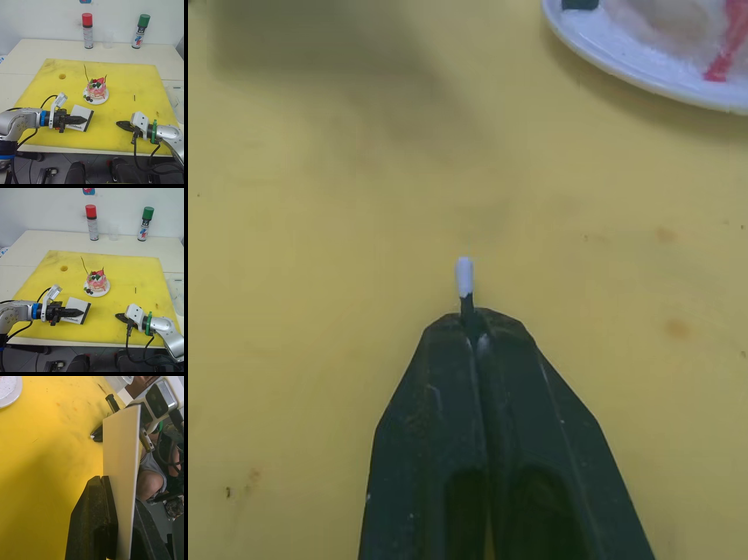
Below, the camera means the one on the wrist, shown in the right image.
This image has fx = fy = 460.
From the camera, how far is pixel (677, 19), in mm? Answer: Somewhere near 158 millimetres.
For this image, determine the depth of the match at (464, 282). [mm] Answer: It's 110 millimetres away.
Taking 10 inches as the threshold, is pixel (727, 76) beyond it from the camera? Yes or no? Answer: no
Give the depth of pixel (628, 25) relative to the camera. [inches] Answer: 6.7 inches from the camera.
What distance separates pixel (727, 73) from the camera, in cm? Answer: Roughly 16.0 centimetres.
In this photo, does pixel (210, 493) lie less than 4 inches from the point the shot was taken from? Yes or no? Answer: yes
